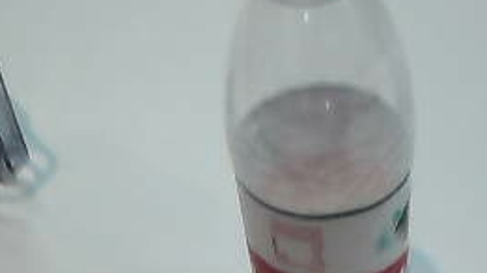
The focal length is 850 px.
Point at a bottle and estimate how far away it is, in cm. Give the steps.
Location: (321, 131)
Endpoints: (228, 139), (411, 139)
Apparent size = 411 - 228 = 183 px
Real size ≈ 6.0 cm
Depth = focal length × real size / apparent size = 850 × 6.0 / 183 = 27.9 cm
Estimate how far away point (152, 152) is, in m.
0.498
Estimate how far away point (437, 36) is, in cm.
52.1
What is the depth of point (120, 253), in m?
0.450
